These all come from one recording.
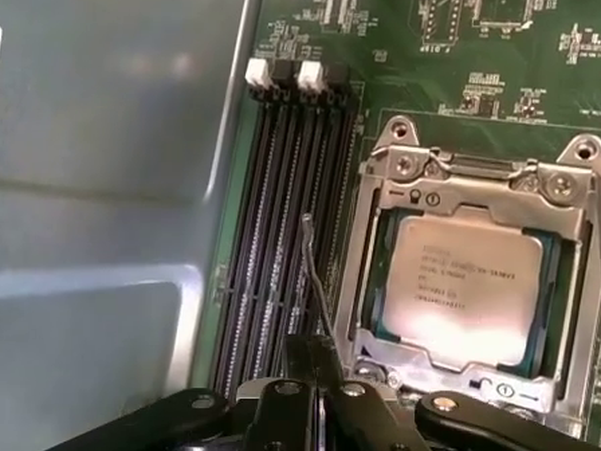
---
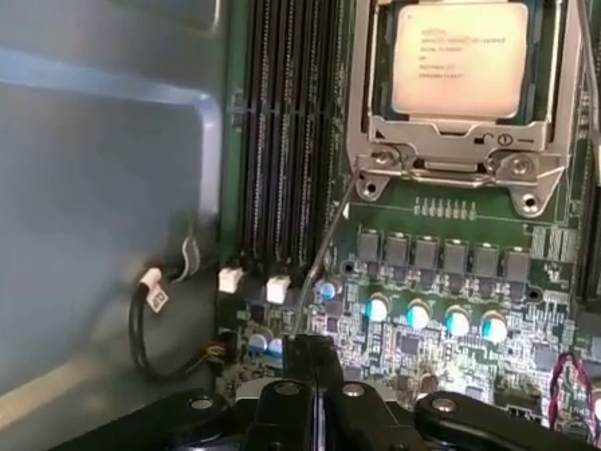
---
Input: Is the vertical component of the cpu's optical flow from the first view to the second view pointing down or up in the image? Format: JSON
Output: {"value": "up"}
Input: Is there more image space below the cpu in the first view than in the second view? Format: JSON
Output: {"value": "no"}
